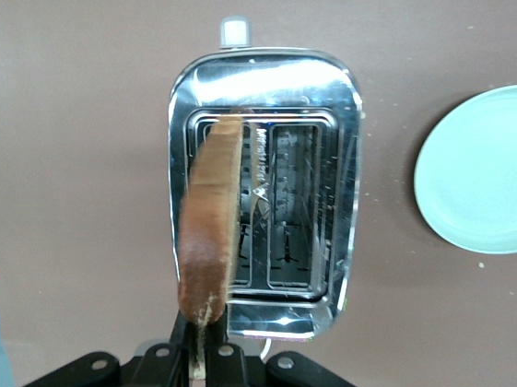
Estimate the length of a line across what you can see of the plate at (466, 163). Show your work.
True size ≈ 17.9 cm
Edge pixels: (465, 101), (465, 248)
Size in the image = 248 − 101 = 147 px
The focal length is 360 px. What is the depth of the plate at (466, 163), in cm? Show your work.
Distance = focal length × true size ÷ size in the image = 360 × 17.9 ÷ 147 = 43.8 cm
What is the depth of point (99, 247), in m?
0.532
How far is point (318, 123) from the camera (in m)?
0.267
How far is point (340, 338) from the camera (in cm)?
51.9
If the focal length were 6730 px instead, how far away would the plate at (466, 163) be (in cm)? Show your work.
Distance = focal length × true size ÷ size in the image = 6730 × 17.9 ÷ 147 = 819.5 cm
